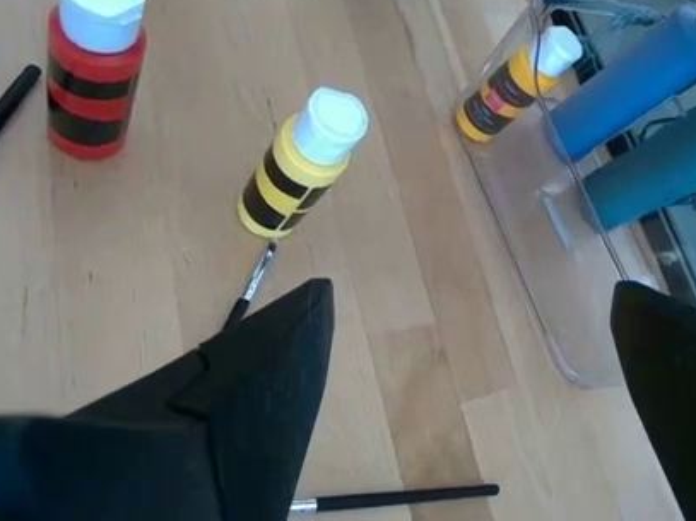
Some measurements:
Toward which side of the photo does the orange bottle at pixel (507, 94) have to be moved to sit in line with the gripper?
Left.
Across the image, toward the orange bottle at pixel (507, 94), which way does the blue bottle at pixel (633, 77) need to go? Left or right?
Left.
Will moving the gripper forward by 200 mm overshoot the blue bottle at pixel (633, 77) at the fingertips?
No.
